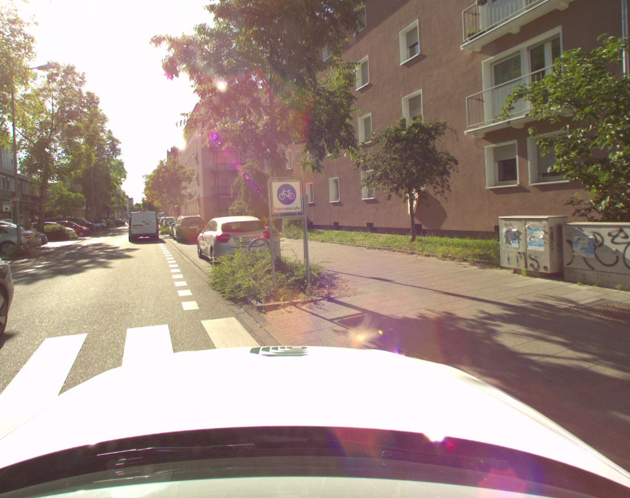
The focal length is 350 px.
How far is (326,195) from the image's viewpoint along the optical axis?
71.5ft

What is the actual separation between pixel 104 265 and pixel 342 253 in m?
7.56

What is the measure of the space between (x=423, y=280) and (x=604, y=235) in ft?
9.44

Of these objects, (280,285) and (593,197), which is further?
(593,197)

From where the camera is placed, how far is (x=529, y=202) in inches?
438

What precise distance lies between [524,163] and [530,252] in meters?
5.05

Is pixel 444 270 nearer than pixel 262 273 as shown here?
No

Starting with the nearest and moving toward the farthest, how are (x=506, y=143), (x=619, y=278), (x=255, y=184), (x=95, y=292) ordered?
(x=619, y=278) < (x=95, y=292) < (x=506, y=143) < (x=255, y=184)

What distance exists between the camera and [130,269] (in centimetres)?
968

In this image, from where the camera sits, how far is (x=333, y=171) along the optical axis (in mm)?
20736

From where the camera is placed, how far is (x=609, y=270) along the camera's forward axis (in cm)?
638

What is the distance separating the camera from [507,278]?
7.08m

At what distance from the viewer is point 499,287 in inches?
255

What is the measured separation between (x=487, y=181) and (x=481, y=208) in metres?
0.91

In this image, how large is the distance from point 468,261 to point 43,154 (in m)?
28.2

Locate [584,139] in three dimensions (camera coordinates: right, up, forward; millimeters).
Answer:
(4723, 1951, 6682)

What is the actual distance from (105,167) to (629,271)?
6555cm

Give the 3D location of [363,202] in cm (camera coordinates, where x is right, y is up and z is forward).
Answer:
(238, 244, 1849)

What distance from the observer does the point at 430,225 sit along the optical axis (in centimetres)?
1461

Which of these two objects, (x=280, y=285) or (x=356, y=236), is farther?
(x=356, y=236)

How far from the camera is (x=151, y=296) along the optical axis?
654 centimetres

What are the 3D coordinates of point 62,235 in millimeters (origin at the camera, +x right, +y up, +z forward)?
(-19945, 998, 25525)

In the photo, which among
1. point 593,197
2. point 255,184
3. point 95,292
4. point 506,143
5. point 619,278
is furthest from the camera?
point 255,184
